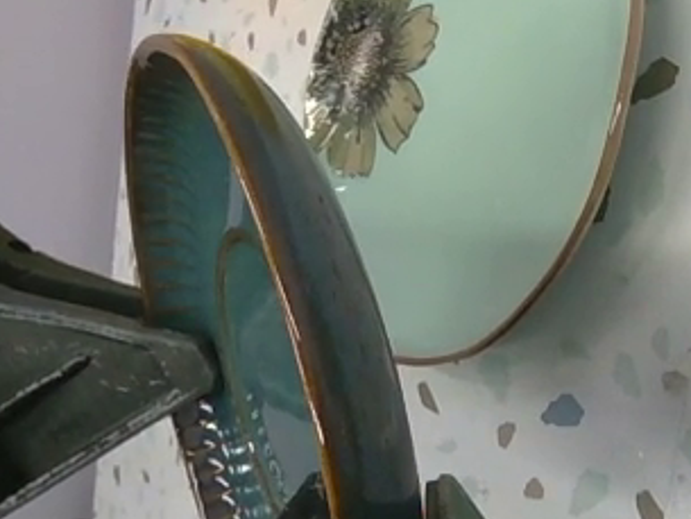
Would you say point (393, 105) sits under 50 cm away from the camera? Return JSON.
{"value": true}
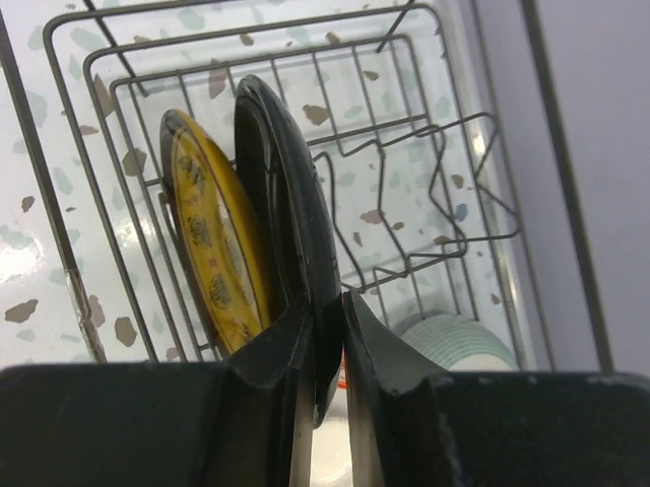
Would you say point (133, 325) sits under 60 cm away from the camera? Return JSON.
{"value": true}
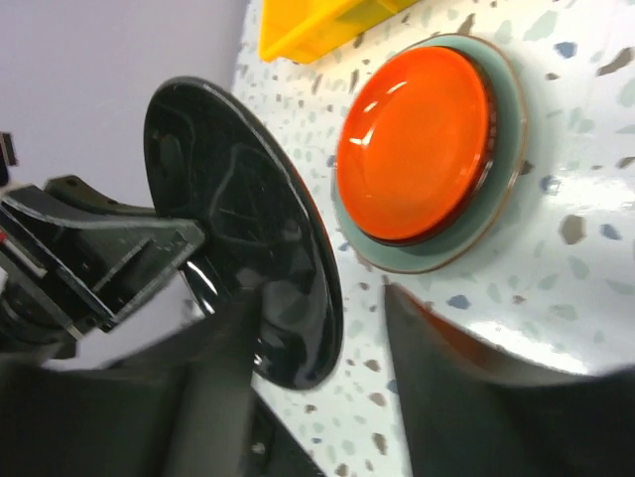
Would you say point (315, 350) sits under 9 cm away from the camera? Return JSON.
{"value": false}
